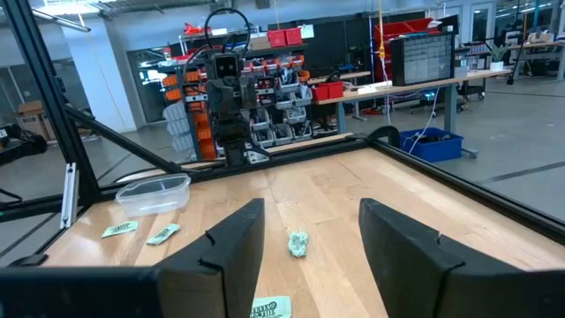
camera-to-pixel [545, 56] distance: 4.46 metres
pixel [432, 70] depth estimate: 2.33 metres
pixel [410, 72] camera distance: 2.31 metres
